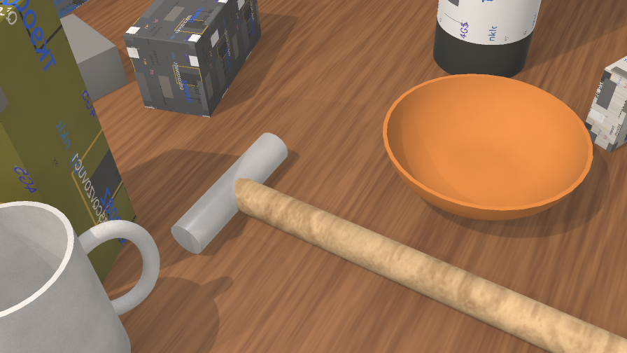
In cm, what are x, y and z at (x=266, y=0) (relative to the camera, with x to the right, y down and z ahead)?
(-5.3, -19.8, 67.3)

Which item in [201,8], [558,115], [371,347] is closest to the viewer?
[371,347]

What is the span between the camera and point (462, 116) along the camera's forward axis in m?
0.494

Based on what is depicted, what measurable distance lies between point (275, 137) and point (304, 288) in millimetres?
129

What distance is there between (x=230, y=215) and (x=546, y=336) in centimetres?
22.3

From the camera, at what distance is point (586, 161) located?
41.2 cm

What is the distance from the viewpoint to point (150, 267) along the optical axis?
35.8cm

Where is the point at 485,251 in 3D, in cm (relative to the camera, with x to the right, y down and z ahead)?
(11.9, 5.2, 41.5)

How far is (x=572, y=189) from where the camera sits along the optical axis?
39.4 centimetres

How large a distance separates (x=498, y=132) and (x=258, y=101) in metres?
0.211

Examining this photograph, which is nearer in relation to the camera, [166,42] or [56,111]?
[56,111]

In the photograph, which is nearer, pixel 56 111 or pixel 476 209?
pixel 56 111

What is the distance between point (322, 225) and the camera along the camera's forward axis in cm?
40.6

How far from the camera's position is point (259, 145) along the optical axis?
18.23 inches

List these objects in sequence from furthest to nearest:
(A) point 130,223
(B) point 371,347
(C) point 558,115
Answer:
(C) point 558,115
(B) point 371,347
(A) point 130,223

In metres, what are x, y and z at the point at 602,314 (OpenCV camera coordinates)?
(0.182, 0.087, 0.377)

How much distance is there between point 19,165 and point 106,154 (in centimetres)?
8.3

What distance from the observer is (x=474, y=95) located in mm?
492

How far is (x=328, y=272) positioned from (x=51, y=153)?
190 millimetres

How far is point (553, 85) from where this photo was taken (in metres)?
0.542

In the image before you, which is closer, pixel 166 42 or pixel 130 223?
pixel 130 223

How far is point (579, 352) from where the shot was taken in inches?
13.34

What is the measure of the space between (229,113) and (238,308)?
0.666 ft
